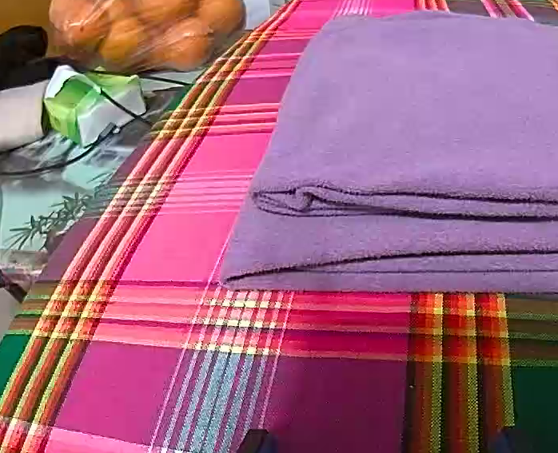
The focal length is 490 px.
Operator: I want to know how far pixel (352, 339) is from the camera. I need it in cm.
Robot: 14.7 centimeters
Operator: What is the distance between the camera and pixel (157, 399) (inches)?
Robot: 5.7 inches
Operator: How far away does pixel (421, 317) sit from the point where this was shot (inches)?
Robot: 5.9 inches
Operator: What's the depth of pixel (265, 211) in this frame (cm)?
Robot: 17.4 centimeters
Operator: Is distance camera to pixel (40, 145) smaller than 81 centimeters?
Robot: yep
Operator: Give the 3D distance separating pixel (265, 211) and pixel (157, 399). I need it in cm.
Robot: 7.3 centimeters
